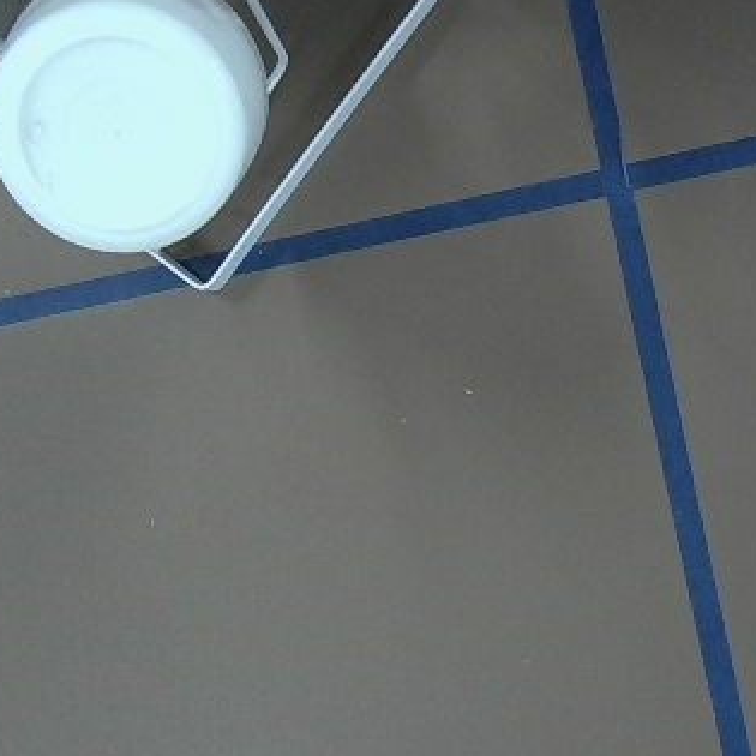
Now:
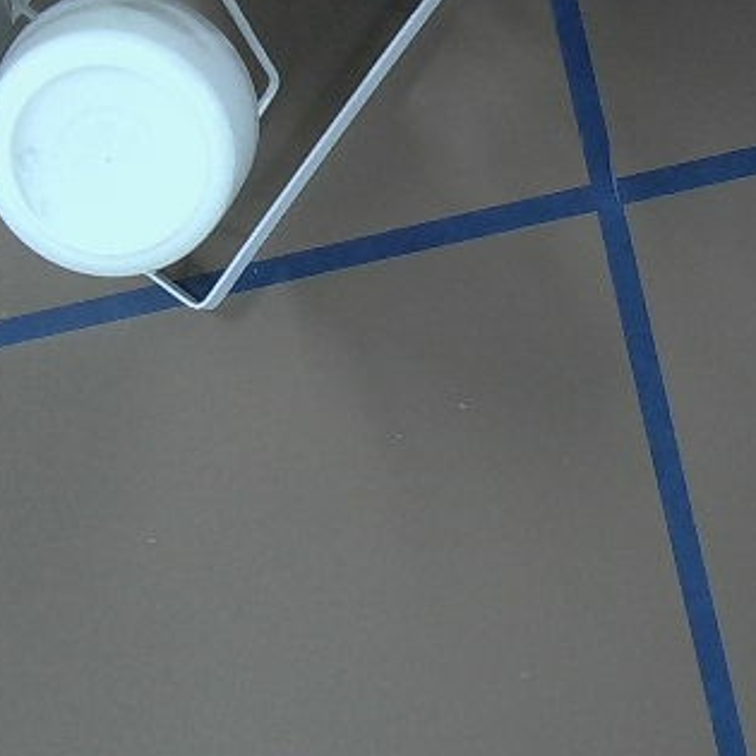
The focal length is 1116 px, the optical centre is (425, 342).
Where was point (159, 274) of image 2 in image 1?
[163, 254]
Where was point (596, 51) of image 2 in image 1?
[608, 35]
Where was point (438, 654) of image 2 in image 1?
[439, 640]
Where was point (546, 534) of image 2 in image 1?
[550, 521]
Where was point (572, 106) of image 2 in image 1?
[583, 90]
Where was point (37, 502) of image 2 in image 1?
[37, 482]
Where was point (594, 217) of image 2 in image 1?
[603, 202]
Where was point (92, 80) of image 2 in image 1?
[102, 52]
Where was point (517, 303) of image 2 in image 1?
[524, 288]
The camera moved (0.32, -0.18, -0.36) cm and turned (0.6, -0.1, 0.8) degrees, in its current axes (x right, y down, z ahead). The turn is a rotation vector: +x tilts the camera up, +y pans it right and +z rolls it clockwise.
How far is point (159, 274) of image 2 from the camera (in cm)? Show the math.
Match in image 1: (163, 254)
Lens distortion: small
Corrected for the turn = (163, 254) rotated by (-0.6, 0.1, -0.8) degrees = (164, 269)
Parallax in x = 164 - 159 = 5 px, too small to triangulate
Estimated depth ≈ 41.6 cm
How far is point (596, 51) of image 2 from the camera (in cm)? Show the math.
Match in image 1: (608, 35)
Lens distortion: small
Corrected for the turn = (608, 35) rotated by (-0.6, 0.1, -0.8) degrees = (605, 45)
Parallax in x = 605 - 596 = 9 px, too small to triangulate
Estimated depth ≈ 40.6 cm
